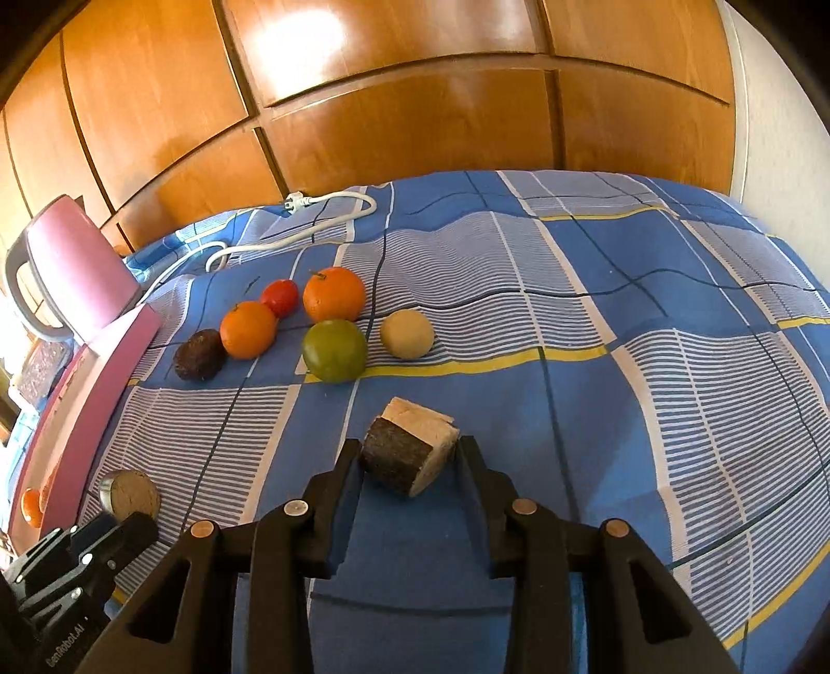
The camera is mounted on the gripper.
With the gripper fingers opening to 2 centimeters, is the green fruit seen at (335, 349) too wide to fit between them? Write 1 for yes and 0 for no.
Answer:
1
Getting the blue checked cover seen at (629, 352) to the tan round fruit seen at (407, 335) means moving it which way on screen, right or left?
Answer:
left
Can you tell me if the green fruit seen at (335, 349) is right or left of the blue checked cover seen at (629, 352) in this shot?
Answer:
left
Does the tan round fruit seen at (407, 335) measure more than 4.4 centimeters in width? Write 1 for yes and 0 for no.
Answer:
0
